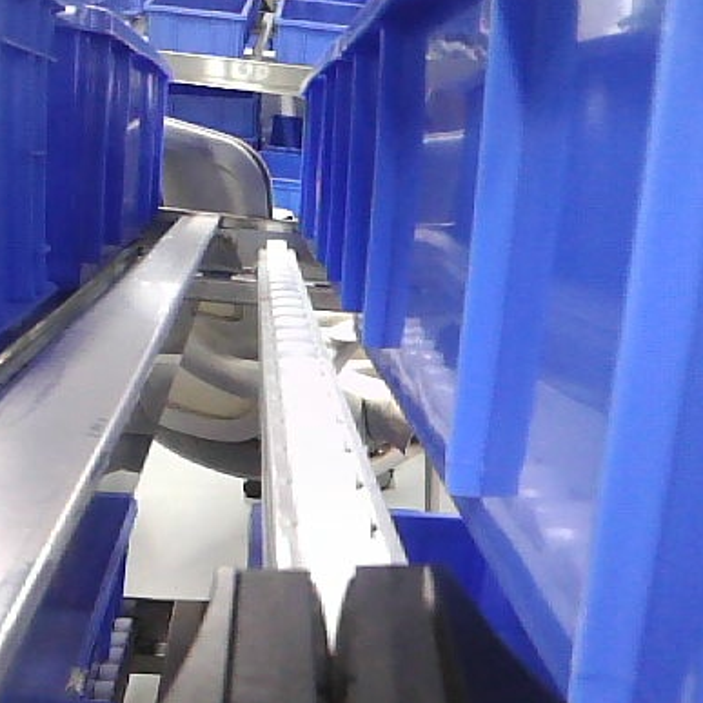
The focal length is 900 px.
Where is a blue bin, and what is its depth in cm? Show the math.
Position in the image: (106, 113)
Opposite edges: (95, 266), (114, 14)
Size in the image = √((114 - 95)² + (266 - 14)²) = 253 px
Physical size ≈ 17.9 cm
Distance = focal length · physical size / size in the image = 900 · 17.9 / 253 = 63.7 cm
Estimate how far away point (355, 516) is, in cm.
30.1
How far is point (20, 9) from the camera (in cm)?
40.8
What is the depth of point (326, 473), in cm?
33.4
